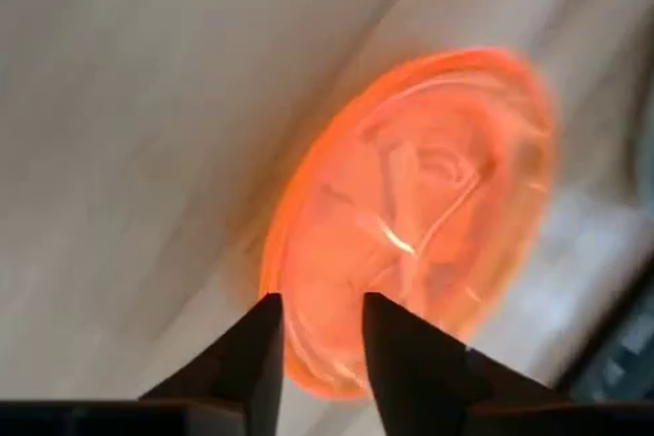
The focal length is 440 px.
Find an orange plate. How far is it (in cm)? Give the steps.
Location: (406, 219)
Edge pixels: (305, 389), (507, 52)
Apparent span = sqrt((507 - 305)**2 + (389 - 52)**2) = 393 px
Real span ~ 16.1 cm
Distance = focal length * real span / apparent span = 440 * 16.1 / 393 = 18.0 cm
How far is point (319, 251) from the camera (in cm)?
17.0
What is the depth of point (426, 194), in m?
0.187
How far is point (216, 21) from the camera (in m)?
0.118
